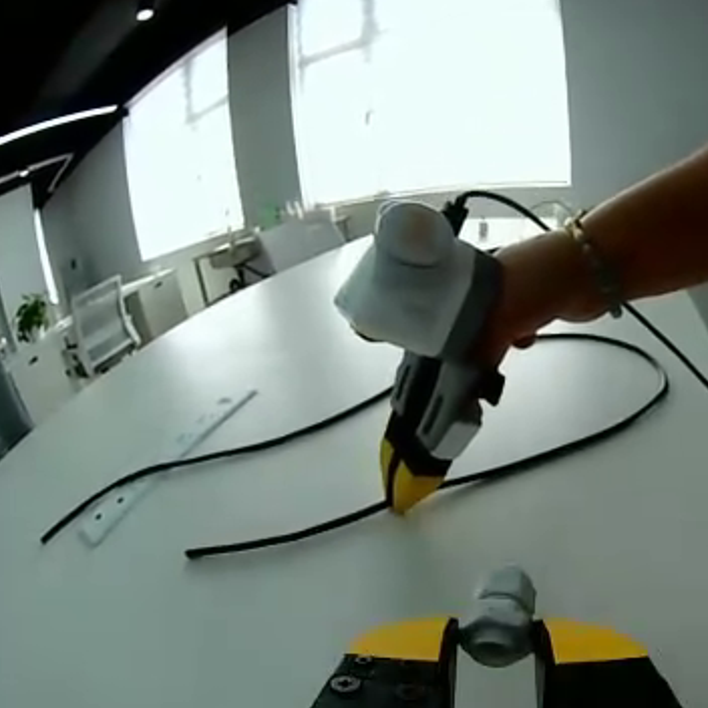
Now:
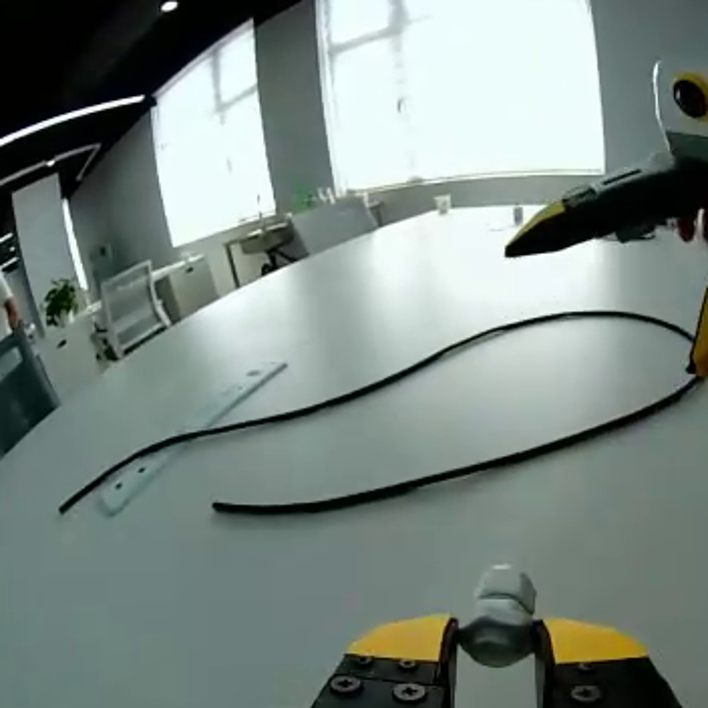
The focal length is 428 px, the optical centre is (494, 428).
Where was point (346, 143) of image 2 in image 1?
[314, 156]
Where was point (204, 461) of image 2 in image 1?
[182, 491]
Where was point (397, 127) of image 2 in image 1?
[364, 139]
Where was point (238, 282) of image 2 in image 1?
[207, 299]
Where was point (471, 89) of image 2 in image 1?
[439, 101]
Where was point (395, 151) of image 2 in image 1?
[362, 164]
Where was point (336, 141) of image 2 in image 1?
[305, 154]
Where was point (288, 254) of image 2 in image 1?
[256, 269]
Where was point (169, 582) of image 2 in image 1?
[157, 613]
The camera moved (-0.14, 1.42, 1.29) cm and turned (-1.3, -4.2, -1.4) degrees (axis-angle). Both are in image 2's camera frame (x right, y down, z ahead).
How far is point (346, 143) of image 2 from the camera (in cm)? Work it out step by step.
Match in image 1: (314, 156)
Lens distortion: too large to triangulate
Depth by eye ≈ 236.5 cm
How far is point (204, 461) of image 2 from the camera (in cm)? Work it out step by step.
Match in image 1: (182, 491)
Lens distortion: too large to triangulate
Depth by eye ≈ 33.5 cm
